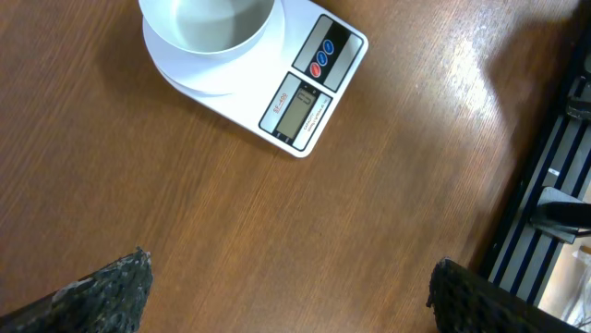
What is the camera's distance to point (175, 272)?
0.324 metres

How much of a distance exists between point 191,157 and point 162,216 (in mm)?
72

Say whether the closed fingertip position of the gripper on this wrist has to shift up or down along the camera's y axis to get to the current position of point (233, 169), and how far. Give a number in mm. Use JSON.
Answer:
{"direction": "up", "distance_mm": 31}

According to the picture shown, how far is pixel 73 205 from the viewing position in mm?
325

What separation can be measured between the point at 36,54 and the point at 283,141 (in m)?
0.298

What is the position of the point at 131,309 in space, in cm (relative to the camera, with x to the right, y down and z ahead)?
(-4.6, 4.0, 8.4)

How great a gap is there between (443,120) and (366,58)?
0.113 meters

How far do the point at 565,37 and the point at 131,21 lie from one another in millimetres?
504

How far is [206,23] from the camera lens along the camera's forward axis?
0.971 ft

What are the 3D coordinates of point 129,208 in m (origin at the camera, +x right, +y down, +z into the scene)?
(-0.182, 0.045, 0.326)

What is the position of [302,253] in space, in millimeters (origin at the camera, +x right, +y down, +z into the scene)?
(7, 95, 327)

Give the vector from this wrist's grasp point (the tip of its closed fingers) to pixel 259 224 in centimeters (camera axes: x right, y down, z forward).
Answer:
(-3.8, 2.9, 23.3)

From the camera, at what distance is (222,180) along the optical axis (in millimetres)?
330

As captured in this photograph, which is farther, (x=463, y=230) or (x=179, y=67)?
(x=463, y=230)

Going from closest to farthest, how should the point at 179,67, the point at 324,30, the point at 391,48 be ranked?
the point at 179,67 → the point at 324,30 → the point at 391,48

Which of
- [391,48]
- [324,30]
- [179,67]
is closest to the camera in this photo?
[179,67]

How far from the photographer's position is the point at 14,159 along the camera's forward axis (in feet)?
1.073

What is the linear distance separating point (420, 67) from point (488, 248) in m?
0.217

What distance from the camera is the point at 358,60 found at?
32.6cm

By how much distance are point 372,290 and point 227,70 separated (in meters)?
0.278

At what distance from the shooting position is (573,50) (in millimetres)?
343

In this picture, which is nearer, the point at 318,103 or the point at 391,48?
the point at 318,103

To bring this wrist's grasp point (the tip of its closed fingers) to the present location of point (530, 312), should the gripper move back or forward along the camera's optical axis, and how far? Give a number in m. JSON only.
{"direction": "back", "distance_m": 0.032}

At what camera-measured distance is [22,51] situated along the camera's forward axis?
1.096 feet

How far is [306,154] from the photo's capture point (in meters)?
0.320

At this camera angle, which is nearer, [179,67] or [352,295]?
[179,67]

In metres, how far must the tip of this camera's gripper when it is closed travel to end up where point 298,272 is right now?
0.245
